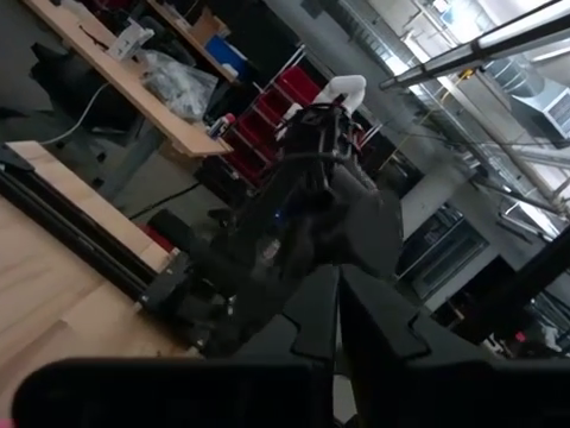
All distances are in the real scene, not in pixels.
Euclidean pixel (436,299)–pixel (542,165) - 196 cm
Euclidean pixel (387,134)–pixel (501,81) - 156 cm
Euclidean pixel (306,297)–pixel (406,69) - 470 cm
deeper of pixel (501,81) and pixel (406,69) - pixel (406,69)
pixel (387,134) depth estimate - 471 cm
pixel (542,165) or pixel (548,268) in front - pixel (548,268)
